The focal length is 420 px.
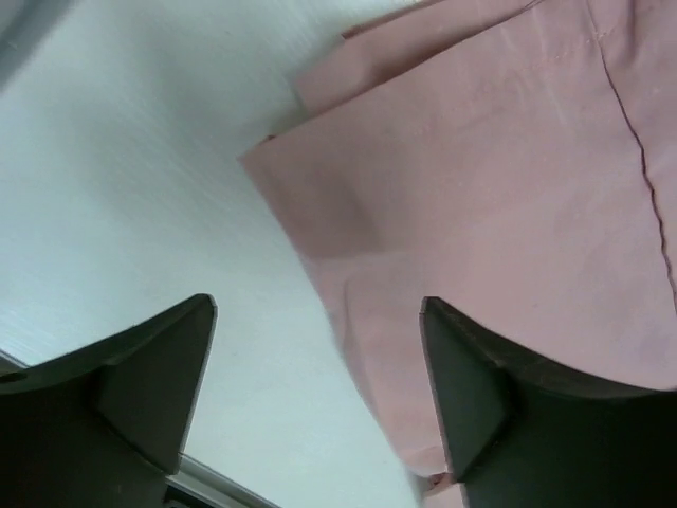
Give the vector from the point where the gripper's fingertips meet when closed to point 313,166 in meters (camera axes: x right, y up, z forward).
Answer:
(-0.003, 0.063, 0.061)

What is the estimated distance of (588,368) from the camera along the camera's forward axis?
300mm

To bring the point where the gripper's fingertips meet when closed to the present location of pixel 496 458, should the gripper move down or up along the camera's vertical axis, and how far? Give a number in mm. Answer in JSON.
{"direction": "down", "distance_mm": 22}

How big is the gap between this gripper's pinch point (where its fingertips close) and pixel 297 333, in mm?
135

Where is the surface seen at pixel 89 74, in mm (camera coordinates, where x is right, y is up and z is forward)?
(-109, 83, 185)

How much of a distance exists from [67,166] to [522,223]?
0.800ft

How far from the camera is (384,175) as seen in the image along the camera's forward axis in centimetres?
21.3

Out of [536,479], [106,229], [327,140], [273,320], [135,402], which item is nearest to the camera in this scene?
[536,479]

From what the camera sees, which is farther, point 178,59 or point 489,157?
point 489,157

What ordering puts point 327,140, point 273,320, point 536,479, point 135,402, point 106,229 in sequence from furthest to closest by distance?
1. point 273,320
2. point 106,229
3. point 327,140
4. point 135,402
5. point 536,479

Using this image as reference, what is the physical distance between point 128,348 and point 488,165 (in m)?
0.185

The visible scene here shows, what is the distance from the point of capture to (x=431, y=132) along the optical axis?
201 millimetres

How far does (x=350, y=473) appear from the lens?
386 millimetres

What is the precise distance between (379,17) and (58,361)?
169mm

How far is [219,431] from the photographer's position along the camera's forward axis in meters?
0.346

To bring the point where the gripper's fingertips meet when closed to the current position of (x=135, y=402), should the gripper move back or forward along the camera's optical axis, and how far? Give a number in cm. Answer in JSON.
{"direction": "back", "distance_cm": 5.7}

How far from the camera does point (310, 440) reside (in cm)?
35.3

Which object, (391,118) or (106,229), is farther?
(106,229)

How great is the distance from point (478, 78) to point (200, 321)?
0.158 meters

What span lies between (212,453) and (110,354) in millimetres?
320

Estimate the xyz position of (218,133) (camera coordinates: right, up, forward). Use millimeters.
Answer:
(-54, 60, 201)

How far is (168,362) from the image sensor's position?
11.0 centimetres

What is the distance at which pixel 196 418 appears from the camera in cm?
33.6

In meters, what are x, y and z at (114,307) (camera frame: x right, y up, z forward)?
(-0.139, -0.032, 0.266)

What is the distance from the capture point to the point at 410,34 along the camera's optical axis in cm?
17.7

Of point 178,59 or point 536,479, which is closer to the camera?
point 536,479

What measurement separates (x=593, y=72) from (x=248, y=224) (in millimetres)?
183
